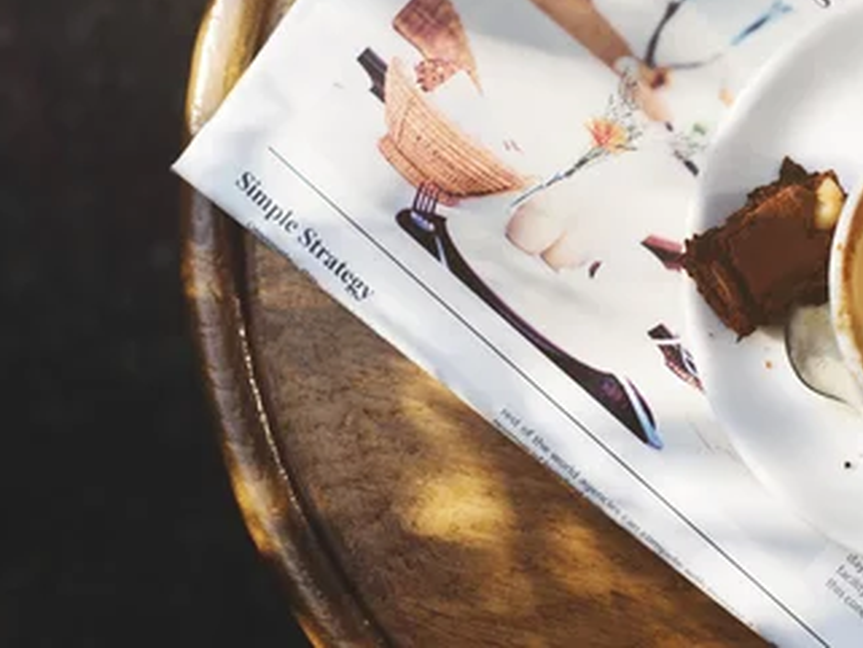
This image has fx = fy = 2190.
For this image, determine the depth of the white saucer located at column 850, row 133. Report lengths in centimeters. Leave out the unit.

55.8

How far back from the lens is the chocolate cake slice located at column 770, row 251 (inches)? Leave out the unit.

21.7

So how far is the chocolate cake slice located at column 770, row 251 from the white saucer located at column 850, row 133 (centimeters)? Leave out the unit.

3.8

